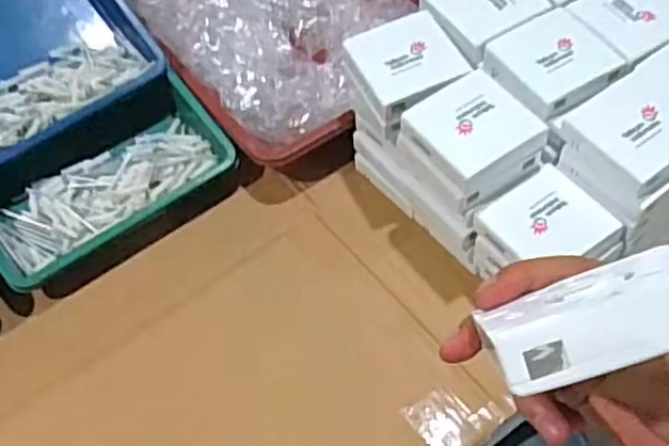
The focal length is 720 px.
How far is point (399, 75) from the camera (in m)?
0.611
